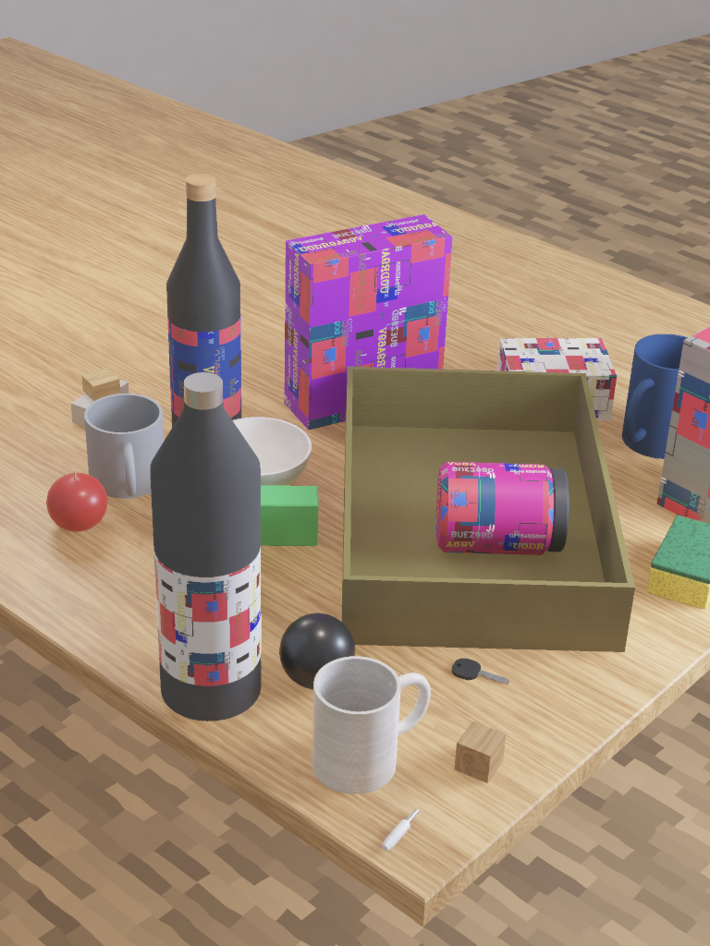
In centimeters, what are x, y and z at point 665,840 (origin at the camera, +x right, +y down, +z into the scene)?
(46.9, 55.5, 240.4)

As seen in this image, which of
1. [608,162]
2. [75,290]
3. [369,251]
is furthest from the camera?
[608,162]

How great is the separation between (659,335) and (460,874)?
724 mm

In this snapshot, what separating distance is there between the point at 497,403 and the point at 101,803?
3.448 feet

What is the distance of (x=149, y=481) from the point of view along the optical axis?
1638 millimetres

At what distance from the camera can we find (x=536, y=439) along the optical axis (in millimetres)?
1752

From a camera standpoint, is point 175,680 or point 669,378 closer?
point 175,680

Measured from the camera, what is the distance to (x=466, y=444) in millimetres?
1738

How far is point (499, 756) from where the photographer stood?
1.320 m

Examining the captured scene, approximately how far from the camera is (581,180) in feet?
14.726

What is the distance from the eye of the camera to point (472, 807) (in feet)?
4.225

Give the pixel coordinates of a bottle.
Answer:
(207, 559)

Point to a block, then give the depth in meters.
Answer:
[101, 383], 1.740 meters

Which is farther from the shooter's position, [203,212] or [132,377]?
[132,377]

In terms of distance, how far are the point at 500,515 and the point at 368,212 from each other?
84.2 centimetres

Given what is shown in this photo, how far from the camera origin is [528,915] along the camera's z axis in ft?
7.465

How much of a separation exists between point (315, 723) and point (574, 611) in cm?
28.3

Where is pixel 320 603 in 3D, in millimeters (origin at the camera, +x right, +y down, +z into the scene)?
(-33, 124, 1503)

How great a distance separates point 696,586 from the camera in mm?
1501
